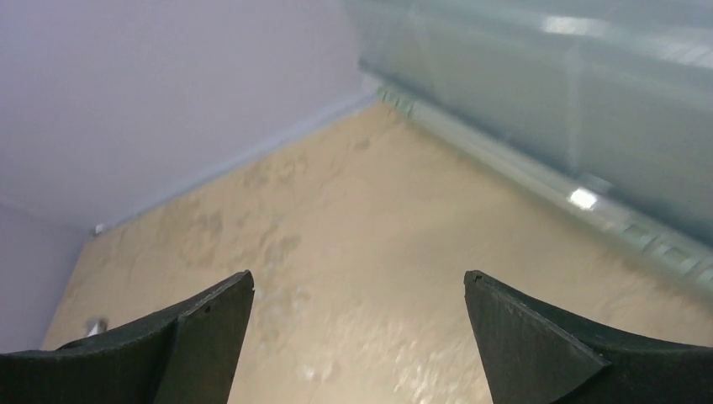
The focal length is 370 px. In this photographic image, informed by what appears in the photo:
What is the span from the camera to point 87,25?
45.4 centimetres

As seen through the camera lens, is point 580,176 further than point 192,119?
No

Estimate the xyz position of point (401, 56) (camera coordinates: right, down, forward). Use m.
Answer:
(0.031, -0.123, 0.299)

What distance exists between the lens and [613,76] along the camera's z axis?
15.0 cm

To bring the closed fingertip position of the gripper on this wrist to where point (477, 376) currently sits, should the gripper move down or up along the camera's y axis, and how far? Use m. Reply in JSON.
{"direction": "down", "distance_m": 0.113}

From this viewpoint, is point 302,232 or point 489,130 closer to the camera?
point 489,130

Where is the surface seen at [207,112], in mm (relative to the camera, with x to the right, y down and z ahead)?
(-247, -149, 575)

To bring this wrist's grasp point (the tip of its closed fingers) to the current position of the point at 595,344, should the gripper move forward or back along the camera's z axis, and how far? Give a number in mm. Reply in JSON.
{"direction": "back", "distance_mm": 76}

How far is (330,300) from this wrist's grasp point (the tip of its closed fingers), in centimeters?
27.0

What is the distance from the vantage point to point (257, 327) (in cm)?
43.7

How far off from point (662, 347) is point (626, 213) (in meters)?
0.156

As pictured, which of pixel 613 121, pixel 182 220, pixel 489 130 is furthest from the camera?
pixel 182 220

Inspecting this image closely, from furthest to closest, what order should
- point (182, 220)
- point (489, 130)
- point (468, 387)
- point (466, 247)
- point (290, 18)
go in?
point (182, 220)
point (290, 18)
point (466, 247)
point (468, 387)
point (489, 130)

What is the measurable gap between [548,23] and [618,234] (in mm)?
119

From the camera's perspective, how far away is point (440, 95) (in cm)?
29.2

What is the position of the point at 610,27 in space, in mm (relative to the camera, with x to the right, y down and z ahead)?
(97, -70, 141)

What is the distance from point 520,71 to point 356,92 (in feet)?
1.273

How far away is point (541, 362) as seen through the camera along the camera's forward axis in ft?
0.283

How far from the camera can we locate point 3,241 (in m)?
0.705

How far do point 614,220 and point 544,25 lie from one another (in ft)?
0.370

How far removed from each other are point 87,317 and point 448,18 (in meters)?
0.757

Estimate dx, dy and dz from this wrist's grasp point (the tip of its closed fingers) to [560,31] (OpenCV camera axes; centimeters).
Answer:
(8.7, -10.2, 0.8)

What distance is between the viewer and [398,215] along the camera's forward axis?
0.413 meters

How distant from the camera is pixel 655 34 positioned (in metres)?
0.130

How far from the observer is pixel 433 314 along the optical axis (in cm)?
34.0

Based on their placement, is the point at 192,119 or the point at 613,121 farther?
the point at 192,119

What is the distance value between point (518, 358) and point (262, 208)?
1.583ft
